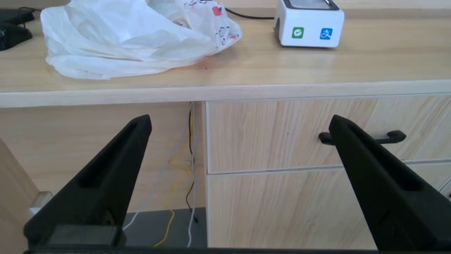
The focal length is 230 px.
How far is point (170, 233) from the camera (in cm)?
110.0
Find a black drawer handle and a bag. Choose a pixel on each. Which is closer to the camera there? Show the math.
Black drawer handle: at (397, 136), depth ≈ 34.7 cm
Bag: at (115, 38), depth ≈ 23.7 cm
Compare the depths: 23.7 < 34.7
Closer to the camera: bag
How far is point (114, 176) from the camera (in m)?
0.085
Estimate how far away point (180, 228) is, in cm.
111.1
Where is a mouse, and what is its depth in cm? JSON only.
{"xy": [15, 34], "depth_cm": 39.0}
